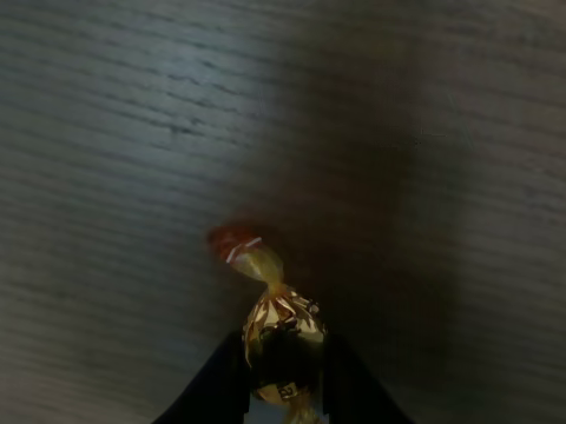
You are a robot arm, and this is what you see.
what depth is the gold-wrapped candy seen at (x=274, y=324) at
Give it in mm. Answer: 86 millimeters
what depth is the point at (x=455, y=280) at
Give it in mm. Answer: 89 millimeters
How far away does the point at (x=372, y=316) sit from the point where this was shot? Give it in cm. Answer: 9.2 centimeters
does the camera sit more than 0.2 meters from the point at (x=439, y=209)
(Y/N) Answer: N
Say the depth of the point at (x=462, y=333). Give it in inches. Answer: 3.6 inches
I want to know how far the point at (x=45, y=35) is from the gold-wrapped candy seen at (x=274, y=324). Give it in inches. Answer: 3.1 inches
